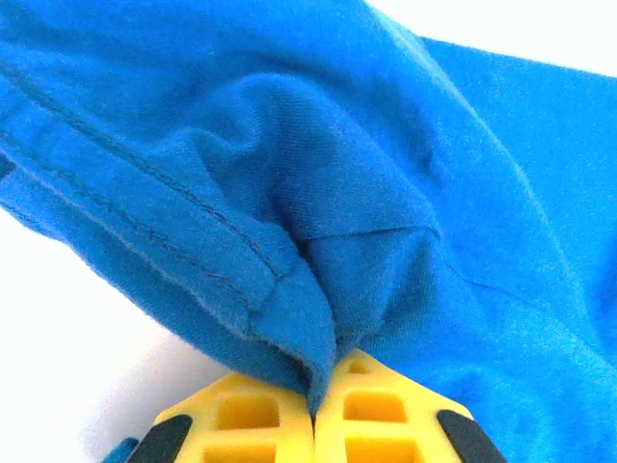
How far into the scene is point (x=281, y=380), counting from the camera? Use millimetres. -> 73 mm.
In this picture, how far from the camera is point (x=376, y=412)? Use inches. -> 2.9 in.
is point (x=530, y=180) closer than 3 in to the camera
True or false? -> False.
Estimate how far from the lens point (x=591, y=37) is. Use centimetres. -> 14.7 cm.
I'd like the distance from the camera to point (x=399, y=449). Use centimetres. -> 5.9 cm.
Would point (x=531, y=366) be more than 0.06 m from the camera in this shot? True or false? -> True.
